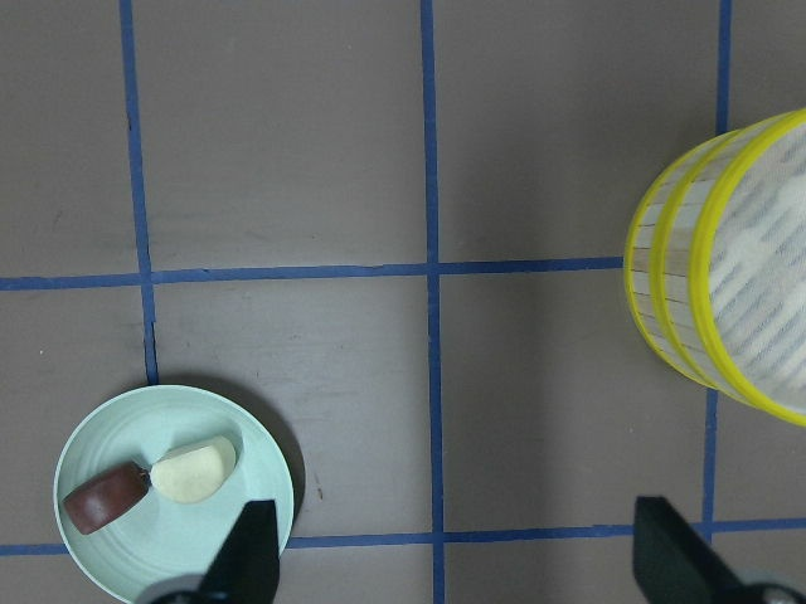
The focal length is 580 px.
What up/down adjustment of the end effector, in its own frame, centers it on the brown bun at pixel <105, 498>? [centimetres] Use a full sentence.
For the arm to point straight at the brown bun at pixel <105, 498>, its up/down shift in gripper coordinates is 13.1 centimetres down.
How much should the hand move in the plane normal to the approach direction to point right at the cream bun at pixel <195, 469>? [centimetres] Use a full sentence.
To line the gripper up with the cream bun at pixel <195, 469> in its own frame, it should move 18.1 centimetres to the left and 10.8 centimetres down.
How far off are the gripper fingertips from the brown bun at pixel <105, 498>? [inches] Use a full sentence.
The brown bun at pixel <105, 498> is located 16.2 inches from the end effector's fingertips.
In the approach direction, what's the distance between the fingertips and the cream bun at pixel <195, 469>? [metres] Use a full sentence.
Only counting the approach direction, the cream bun at pixel <195, 469> is forward of the fingertip plane by 0.297 metres.
